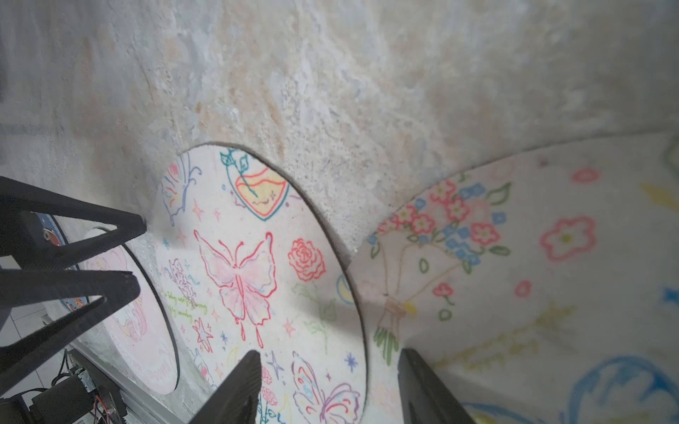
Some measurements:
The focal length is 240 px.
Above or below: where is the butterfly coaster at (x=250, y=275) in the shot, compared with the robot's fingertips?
above
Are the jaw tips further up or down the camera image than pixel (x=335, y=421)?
up
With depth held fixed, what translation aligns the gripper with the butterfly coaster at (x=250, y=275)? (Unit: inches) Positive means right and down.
-1.8, -0.1
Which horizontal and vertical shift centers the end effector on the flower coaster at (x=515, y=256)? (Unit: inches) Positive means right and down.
2.1, -1.9
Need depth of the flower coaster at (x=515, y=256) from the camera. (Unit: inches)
2.7
